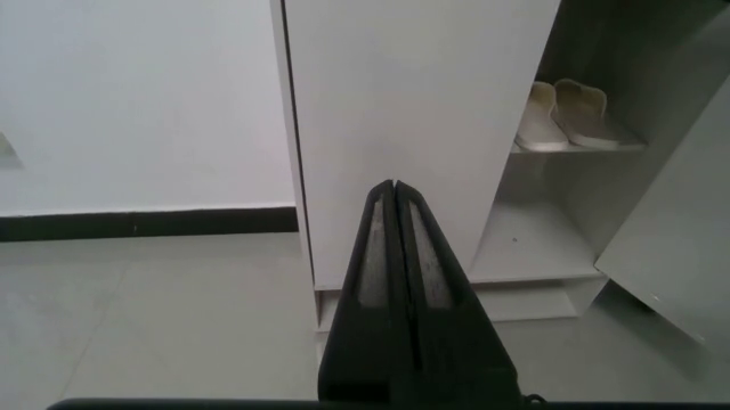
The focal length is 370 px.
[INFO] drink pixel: No drink in this image.
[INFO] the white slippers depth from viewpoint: 51.1 centimetres.
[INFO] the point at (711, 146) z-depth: 39.7 centimetres.
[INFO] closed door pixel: (398, 92)
